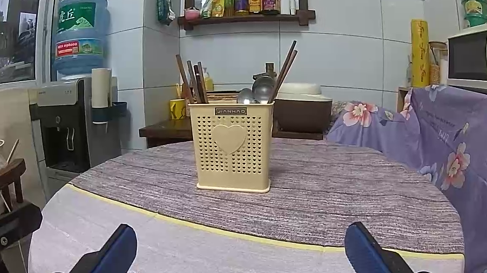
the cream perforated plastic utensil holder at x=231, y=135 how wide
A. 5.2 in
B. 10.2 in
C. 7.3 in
A.
